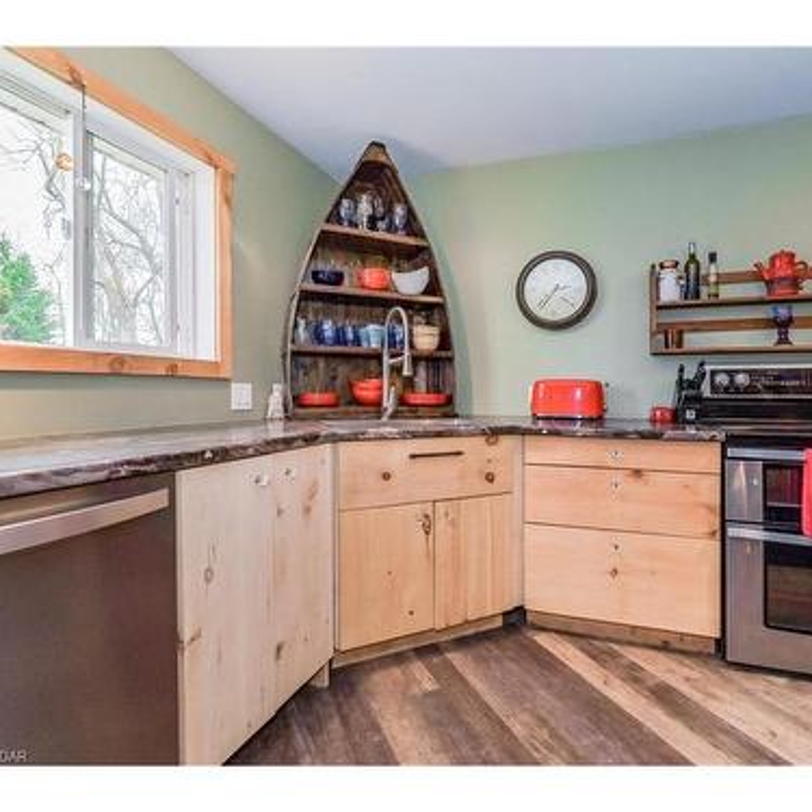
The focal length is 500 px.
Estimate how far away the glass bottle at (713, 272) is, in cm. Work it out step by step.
Endpoints: (711, 250), (713, 299)
True span ≈ 23.3 cm
Apparent span = √((713 - 711)² + (299 - 250)²) = 49 px
Depth = focal length · true span / apparent span = 500 · 23.3 / 49 = 237.8 cm
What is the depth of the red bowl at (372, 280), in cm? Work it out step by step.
Endpoints: (358, 279), (390, 279)
True span ≈ 16.5 cm
Apparent span = 390 - 358 = 32 px
Depth = focal length · true span / apparent span = 500 · 16.5 / 32 = 257.8 cm
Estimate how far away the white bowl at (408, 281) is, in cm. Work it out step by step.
Endpoints: (391, 281), (429, 281)
True span ≈ 20.4 cm
Apparent span = 429 - 391 = 38 px
Depth = focal length · true span / apparent span = 500 · 20.4 / 38 = 268.4 cm
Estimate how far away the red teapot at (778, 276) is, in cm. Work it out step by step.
Endpoints: (755, 271), (807, 271)
True span ≈ 23.4 cm
Apparent span = 807 - 755 = 52 px
Depth = focal length · true span / apparent span = 500 · 23.4 / 52 = 225.0 cm
